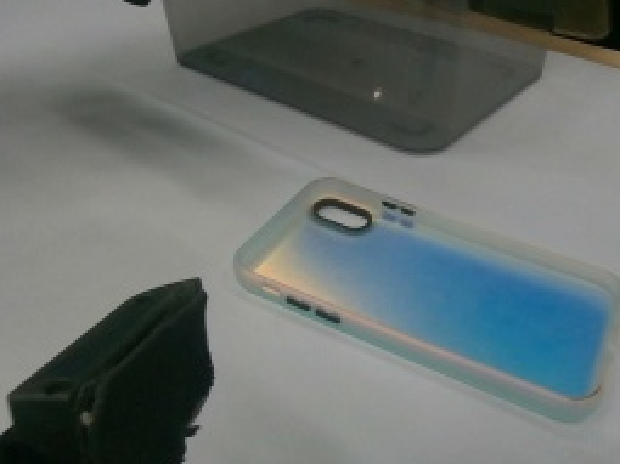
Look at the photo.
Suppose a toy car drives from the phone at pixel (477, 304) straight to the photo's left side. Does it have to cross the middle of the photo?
Yes.
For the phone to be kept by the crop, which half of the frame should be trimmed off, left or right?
Left.
